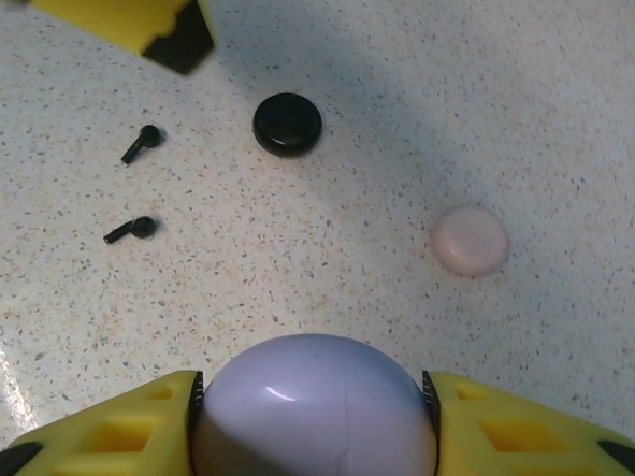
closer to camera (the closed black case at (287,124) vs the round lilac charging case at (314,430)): round lilac charging case
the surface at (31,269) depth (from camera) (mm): 252
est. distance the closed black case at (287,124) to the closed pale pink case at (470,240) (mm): 146
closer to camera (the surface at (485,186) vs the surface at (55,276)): surface at (55,276)
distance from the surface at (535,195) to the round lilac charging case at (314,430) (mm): 307
